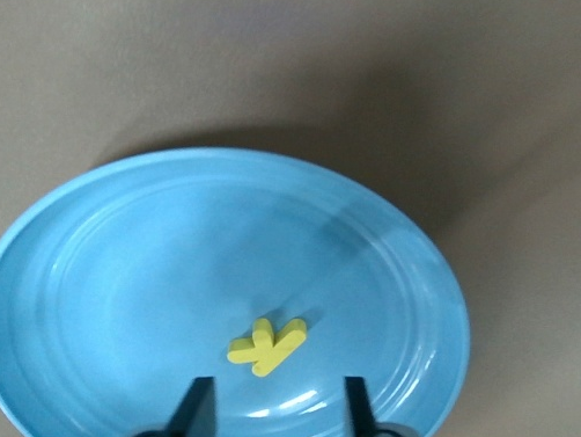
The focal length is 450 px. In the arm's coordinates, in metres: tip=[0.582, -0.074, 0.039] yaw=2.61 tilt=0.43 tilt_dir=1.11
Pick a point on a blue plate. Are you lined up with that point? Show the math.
Blue plate: pixel (108, 297)
Where the gripper would land: (280, 334)
Gap right in the picture ≈ -0.071 m
Gap up in the picture ≈ 0.020 m
Picture right, in the arm's axes = (cos(yaw), sin(yaw)) = (cos(2.61), sin(2.61)) = (-0.862, 0.507)
Picture up, in the arm's axes = (-sin(yaw), cos(yaw)) = (-0.507, -0.862)
Move = gap right × picture right + gap up × picture up = -0.071 × (-0.862, 0.507) + 0.020 × (-0.507, -0.862) = (0.051, -0.053) m
New position = tip + move = (0.582, -0.074) + (0.051, -0.053) = (0.633, -0.127) m
Distance to move = √(0.051² + (-0.053)²) = 0.074 m
Lined up (within 0.02 m)? 0.074 ≥ 0.02, so no
